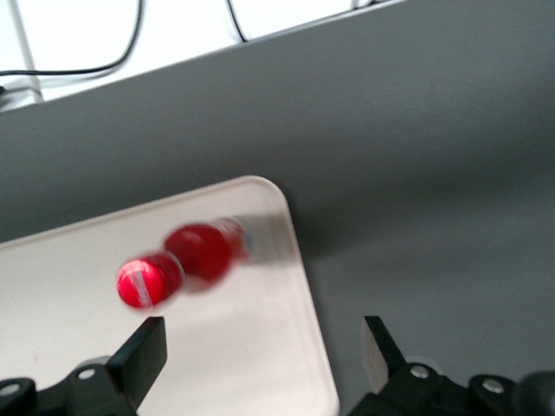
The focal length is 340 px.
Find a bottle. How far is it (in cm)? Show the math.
Location: (201, 251)
Edge pixels: (172, 233), (191, 290)
Apparent size = √((191 - 172)² + (290 - 233)²) = 60 px
Real size ≈ 3.8 cm
Distance = focal length × real size / apparent size = 340 × 3.8 / 60 = 21.5 cm
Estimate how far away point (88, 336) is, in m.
0.346
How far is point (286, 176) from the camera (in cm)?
33.5
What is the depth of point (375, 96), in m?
0.329
